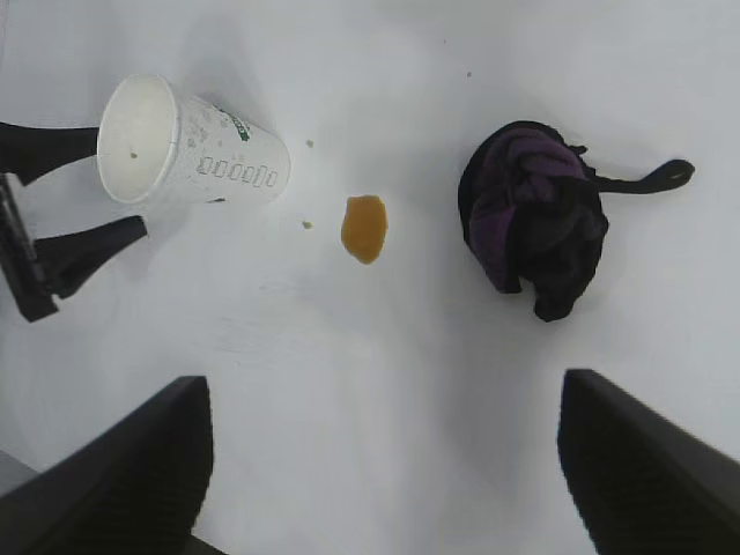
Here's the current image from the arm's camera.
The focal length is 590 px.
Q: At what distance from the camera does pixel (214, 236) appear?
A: I'd estimate 503 mm.
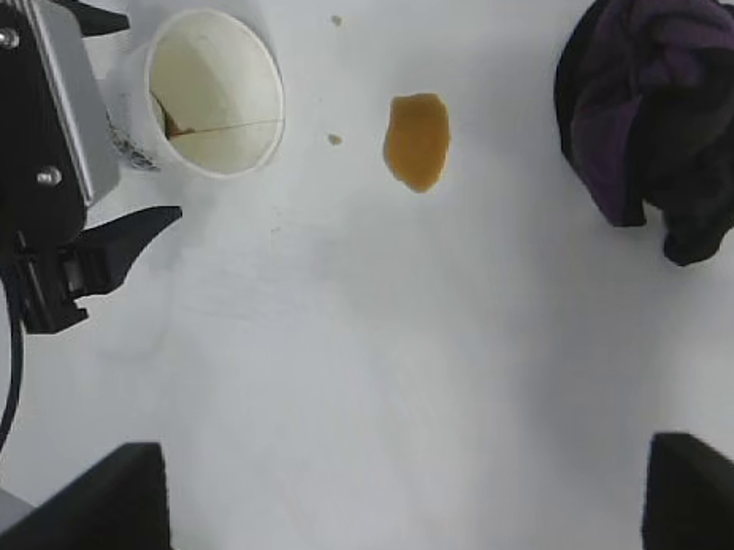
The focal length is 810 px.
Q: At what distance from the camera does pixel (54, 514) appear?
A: I'd estimate 96 mm.
